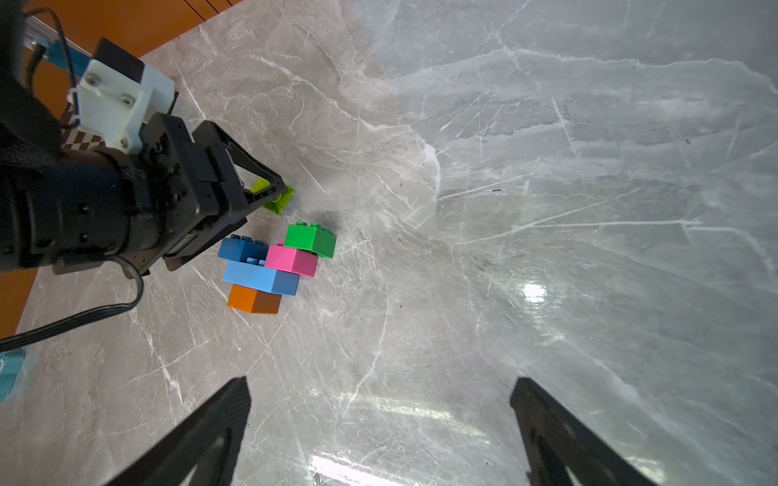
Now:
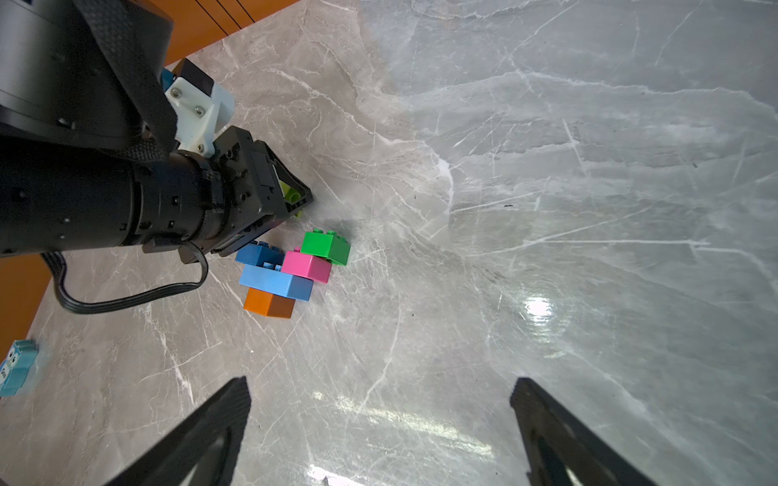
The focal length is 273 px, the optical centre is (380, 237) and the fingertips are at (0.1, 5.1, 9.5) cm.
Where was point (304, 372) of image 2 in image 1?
[293, 368]
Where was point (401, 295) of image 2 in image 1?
[389, 286]
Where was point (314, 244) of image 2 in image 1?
[297, 237]
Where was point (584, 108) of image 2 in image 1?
[573, 85]
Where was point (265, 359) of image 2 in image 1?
[253, 356]
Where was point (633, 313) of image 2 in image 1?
[624, 297]
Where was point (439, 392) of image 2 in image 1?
[428, 383]
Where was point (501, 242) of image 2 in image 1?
[489, 228]
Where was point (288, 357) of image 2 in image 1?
[276, 353]
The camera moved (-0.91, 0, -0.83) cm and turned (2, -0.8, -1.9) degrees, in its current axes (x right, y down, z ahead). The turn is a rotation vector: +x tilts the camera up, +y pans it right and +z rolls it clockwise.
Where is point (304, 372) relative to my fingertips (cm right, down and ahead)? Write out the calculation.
Match in image 1: (293, 368)
Lens distortion: small
With the camera's turn undone = (293, 368) rotated by (-2, 0.8, 1.9) degrees = (291, 376)
Shift in x = 291 - 304 = -13 px
Pixels from centre = 291 - 380 = -89 px
Depth = (focal length * move right - pixels from centre * move ahead) / shift = (273 * (-0.91) - (-89) * (-0.83)) / (-13) = (-248.43 - 73.87) / (-13) = -322.3 / (-13) = 24.8 cm
Right of the camera: about -6.9 cm
Down from the camera: about 11.5 cm
Offset = (right, down, depth) - fingertips = (-6.9, 11.5, 24.8) - (0.1, 5.1, 9.5) = (-7.0, 6.4, 15.3) cm
Between the fingers? no
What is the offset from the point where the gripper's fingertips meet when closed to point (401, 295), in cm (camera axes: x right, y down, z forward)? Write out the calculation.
Match in image 1: (389, 286)
Lens distortion: small
With the camera's turn undone = (389, 286) rotated by (-2, 0.8, 1.9) degrees = (391, 296)
Shift in x = 391 - 401 = -10 px
Pixels from centre = 391 - 380 = 11 px
Depth = (focal length * move right - pixels from centre * move ahead) / shift = (273 * (-0.91) - 11 * (-0.83)) / (-10) = (-248.43 - (-9.13)) / (-10) = -239.3 / (-10) = 23.9 cm
Right of the camera: about 1.8 cm
Down from the camera: about 4.7 cm
Offset = (right, down, depth) - fingertips = (1.8, 4.7, 23.9) - (0.1, 5.1, 9.5) = (1.7, -0.4, 14.4) cm
Between the fingers? no
